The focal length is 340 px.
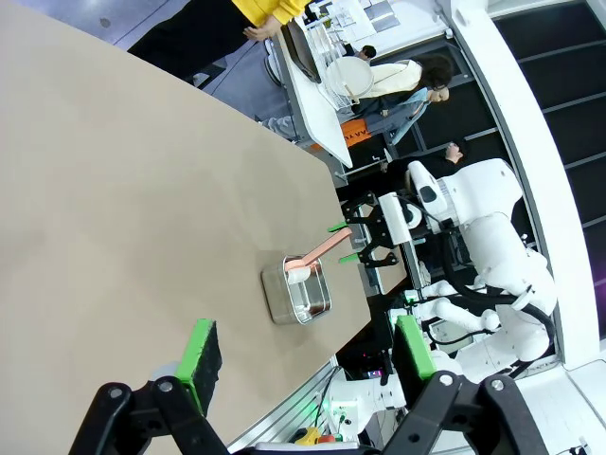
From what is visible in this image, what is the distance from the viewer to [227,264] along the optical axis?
53.9 centimetres

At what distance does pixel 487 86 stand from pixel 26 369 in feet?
15.562

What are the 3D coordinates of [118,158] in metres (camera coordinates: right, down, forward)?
(-0.233, -0.094, 0.389)

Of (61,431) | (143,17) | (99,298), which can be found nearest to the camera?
(61,431)

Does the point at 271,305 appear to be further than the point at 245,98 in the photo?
No

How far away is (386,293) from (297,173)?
4.614 feet

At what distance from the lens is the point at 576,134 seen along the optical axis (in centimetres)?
322.5

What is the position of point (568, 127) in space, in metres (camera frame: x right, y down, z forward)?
(3.354, -1.325, 3.259)

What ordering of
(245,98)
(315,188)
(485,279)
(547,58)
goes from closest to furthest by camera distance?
(485,279)
(315,188)
(245,98)
(547,58)

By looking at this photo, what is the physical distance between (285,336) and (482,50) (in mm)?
4535

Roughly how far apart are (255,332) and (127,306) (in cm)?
24.7

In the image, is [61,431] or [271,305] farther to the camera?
[271,305]

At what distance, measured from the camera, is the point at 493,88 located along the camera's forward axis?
3.577 m

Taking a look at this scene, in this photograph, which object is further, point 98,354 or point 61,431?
point 98,354

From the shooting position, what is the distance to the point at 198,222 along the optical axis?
1.646ft

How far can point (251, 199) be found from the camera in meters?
0.666

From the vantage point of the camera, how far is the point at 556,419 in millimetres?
2663

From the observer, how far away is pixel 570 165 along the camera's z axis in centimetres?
329.6

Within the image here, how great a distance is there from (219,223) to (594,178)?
4690 millimetres

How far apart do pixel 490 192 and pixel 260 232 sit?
1.400 feet

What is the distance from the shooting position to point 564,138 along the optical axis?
3300 millimetres

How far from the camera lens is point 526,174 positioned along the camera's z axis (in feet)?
11.583

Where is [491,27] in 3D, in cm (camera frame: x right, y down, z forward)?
(249.8, -270.7, 346.5)
